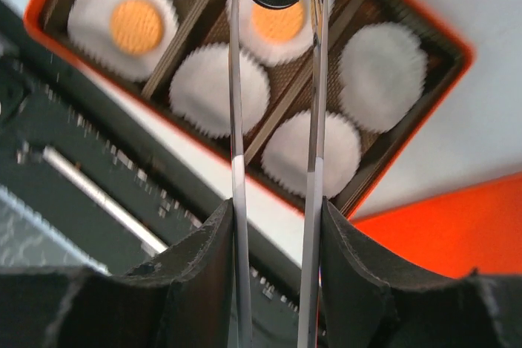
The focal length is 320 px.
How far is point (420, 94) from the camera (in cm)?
29.1
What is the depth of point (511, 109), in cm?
32.2
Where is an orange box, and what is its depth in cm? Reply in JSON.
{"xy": [409, 12], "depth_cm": 26.2}
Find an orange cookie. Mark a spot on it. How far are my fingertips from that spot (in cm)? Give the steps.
Where the fingertips would meet: at (278, 206), depth ≈ 14.9 cm
Orange cookie: at (136, 21), depth ≈ 29.1 cm
Ahead = object depth - fingertip depth = 29.1 - 14.9 = 14.2 cm
Right of the fingertips ≈ -13.2 cm
Down from the fingertips ≈ -15.3 cm
Total distance = √(ahead² + right² + down²) = √(14.2² + (-13.2)² + (-15.3)²) = 24.7 cm
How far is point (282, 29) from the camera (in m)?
0.291
